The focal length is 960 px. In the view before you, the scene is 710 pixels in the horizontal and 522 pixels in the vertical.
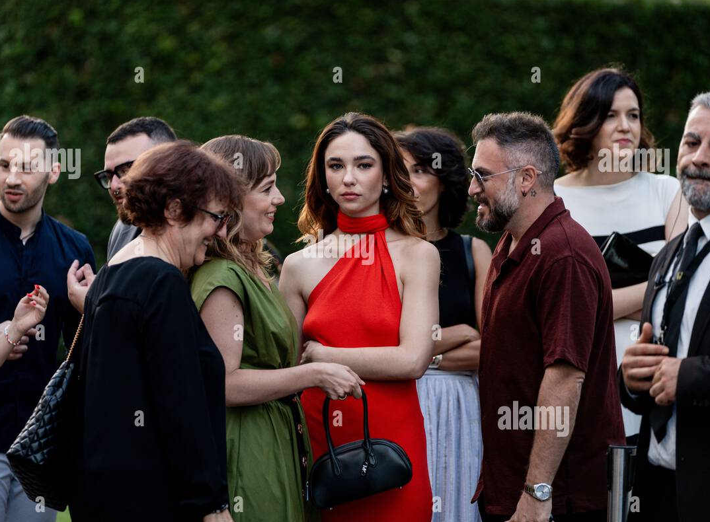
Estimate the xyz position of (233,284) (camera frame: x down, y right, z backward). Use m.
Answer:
(0.09, -0.46, -3.59)

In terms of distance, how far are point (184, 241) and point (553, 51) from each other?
254 inches

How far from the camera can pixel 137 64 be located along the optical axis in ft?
28.6

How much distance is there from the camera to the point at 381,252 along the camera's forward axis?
420 cm

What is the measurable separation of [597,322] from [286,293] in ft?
4.38

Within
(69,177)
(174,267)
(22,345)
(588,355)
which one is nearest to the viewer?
(174,267)

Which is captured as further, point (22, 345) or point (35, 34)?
point (35, 34)

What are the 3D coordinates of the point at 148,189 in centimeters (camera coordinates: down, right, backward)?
(-24, -69, -318)

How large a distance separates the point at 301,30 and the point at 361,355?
218 inches

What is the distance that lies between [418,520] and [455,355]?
939mm

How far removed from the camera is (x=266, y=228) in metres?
3.93

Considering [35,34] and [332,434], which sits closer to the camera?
[332,434]

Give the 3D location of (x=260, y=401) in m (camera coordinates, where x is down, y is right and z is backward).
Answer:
(0.53, -0.36, -3.61)

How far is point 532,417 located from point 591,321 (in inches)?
17.4

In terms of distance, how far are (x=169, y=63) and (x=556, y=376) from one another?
20.1 ft

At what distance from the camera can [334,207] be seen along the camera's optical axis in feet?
14.5

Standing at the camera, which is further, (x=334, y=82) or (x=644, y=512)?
(x=334, y=82)

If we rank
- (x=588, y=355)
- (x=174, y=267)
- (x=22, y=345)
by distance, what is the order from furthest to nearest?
(x=22, y=345) → (x=588, y=355) → (x=174, y=267)

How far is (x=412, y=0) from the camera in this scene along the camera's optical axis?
29.1 feet

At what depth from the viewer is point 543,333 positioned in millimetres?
3712

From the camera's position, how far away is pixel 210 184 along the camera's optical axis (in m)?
3.25

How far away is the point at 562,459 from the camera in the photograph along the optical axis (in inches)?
147

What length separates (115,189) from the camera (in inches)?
183
